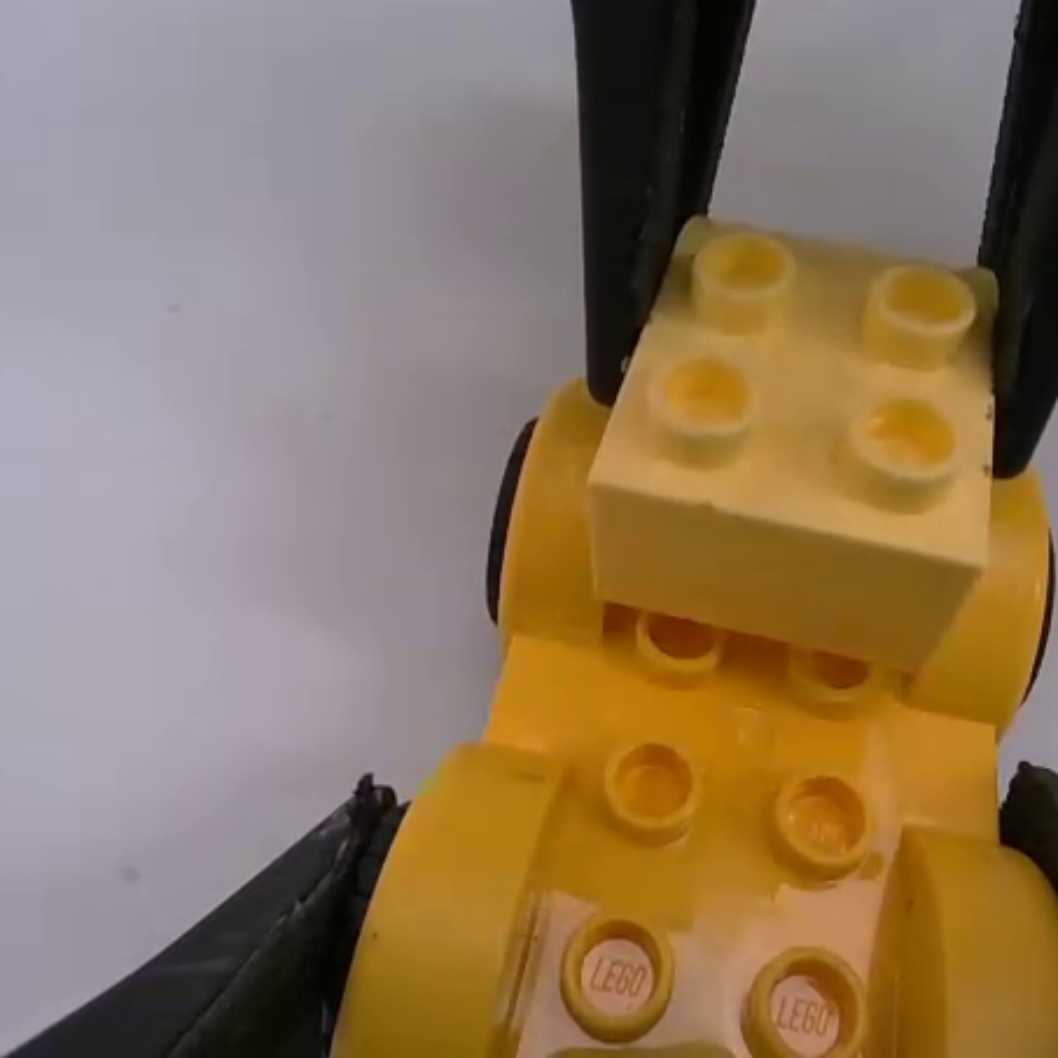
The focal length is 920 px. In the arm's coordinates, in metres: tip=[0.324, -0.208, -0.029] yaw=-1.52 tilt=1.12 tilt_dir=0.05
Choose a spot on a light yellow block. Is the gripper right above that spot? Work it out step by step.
Light yellow block: at (802, 428)
Going straight down, the gripper lands at: (664, 837)
Error right in the picture ~ 0.012 m
Error up in the picture ~ 0.022 m
Picture right, in the arm's axes = (cos(yaw), sin(yaw)) = (cos(-1.52), sin(-1.52)) = (0.051, -0.999)
Picture up, in the arm's axes = (-sin(yaw), cos(yaw)) = (0.999, 0.051)
Move = error right * picture right + error up * picture up = 0.012 * (0.051, -0.999) + 0.022 * (0.999, 0.051) = (0.023, -0.011) m
New position = tip + move = (0.324, -0.208) + (0.023, -0.011) = (0.347, -0.219) m
Length of the move = sqrt(0.023**2 + (-0.011)**2) = 0.025 m
Lined up (within 0.02 m)? 0.025 >= 0.02, so no
